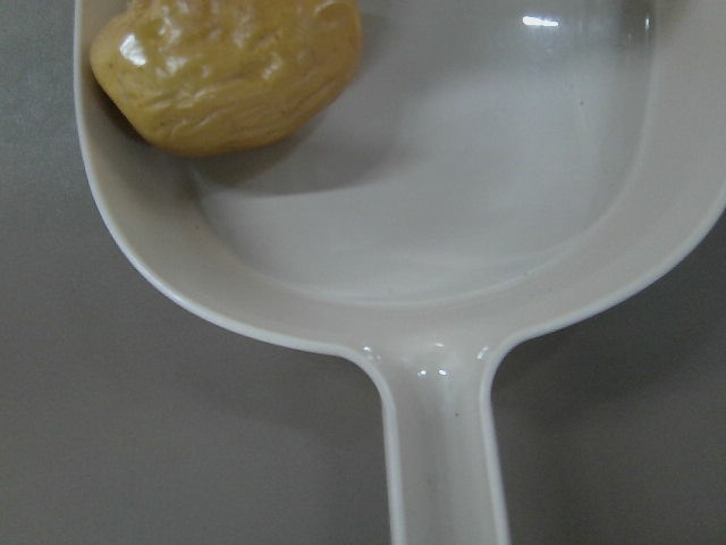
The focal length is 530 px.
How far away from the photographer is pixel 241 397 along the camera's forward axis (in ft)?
0.703

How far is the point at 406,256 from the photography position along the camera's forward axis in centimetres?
21.1

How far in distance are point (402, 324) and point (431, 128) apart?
80mm

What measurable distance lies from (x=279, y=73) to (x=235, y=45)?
16 mm

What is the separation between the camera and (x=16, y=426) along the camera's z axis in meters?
0.220

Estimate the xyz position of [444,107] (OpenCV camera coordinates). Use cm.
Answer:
(3.2, -6.8, 21.2)

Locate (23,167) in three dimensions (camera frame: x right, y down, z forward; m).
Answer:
(-0.145, -0.046, 0.224)

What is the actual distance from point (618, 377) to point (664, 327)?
2.6cm

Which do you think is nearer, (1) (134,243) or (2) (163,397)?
(1) (134,243)

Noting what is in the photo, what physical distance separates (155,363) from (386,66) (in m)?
0.154

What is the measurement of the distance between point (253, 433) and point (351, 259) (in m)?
0.080

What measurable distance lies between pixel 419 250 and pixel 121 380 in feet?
0.437

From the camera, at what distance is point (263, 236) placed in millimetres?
214

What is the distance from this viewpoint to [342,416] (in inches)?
8.29

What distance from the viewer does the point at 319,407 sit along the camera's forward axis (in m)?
0.211

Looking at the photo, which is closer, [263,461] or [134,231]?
[134,231]

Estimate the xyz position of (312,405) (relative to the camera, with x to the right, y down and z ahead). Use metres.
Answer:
(-0.020, 0.052, 0.212)

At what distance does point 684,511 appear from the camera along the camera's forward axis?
0.664ft

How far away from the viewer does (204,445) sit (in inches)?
8.43

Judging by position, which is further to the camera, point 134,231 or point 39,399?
point 39,399

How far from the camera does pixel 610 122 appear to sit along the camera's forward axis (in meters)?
0.208
